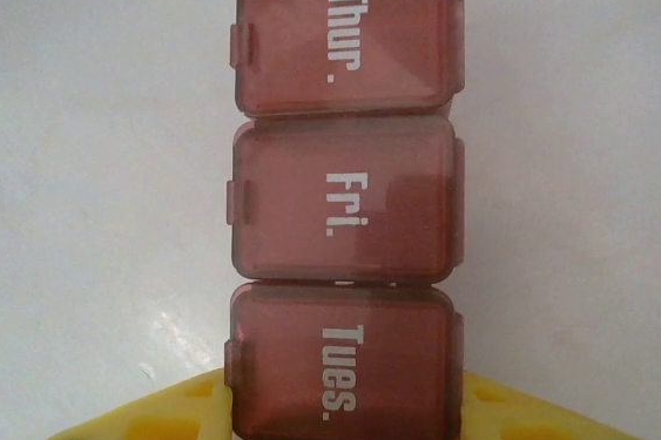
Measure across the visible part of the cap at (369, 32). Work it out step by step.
Physical size ≈ 3.9 cm
Endpoints: (231, 40), (463, 27)
Apparent size = √((463 - 231)² + (40 - 27)²) = 232 px
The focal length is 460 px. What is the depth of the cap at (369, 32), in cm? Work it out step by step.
Distance = focal length · physical size / apparent size = 460 · 3.9 / 232 = 7.7 cm
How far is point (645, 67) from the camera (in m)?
0.114
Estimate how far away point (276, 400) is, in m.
0.078
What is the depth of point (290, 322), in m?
0.077
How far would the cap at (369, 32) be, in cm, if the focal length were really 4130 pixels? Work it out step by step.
Distance = focal length · physical size / apparent size = 4130 · 3.9 / 232 = 69.4 cm
